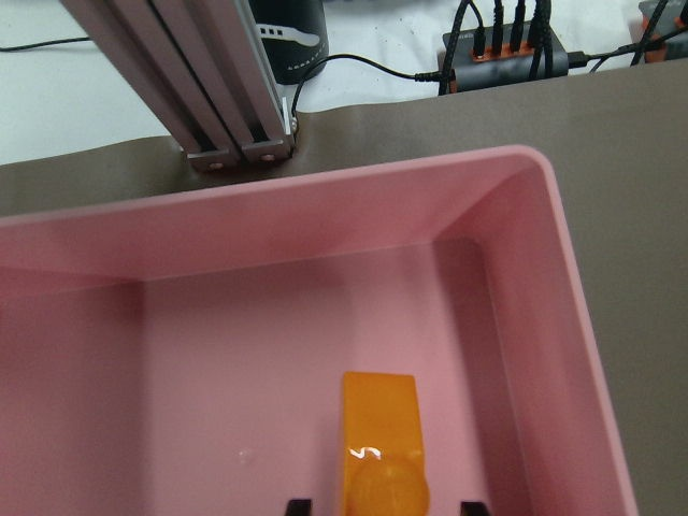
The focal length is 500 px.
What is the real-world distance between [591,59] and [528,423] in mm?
324

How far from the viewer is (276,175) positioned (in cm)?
32.1

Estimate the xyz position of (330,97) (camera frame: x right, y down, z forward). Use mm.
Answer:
(-14, -145, 453)

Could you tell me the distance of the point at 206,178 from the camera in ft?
1.06

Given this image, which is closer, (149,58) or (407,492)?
(407,492)

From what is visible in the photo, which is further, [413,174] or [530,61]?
[530,61]

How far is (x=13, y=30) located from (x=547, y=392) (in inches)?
23.26

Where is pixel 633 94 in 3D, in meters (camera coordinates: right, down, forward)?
(0.187, -0.106, 0.322)

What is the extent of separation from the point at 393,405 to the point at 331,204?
97mm

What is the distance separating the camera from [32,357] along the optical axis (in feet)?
0.99

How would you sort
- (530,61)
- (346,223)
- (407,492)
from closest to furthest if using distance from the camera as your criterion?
1. (407,492)
2. (346,223)
3. (530,61)

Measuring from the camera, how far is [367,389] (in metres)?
0.20

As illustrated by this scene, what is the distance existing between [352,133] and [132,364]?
0.649 feet

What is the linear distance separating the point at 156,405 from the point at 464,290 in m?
0.19

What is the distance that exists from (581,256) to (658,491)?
5.22 inches

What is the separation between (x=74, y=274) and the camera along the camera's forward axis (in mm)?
287

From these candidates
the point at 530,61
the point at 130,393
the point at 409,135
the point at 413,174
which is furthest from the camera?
the point at 530,61

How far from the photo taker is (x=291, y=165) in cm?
32.2

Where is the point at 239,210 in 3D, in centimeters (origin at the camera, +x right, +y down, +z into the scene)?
(-4.9, -2.1, 22.8)

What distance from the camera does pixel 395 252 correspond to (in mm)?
304

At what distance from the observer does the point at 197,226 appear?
0.24 meters

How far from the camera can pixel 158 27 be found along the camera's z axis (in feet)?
0.66

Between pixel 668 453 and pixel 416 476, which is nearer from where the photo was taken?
pixel 416 476
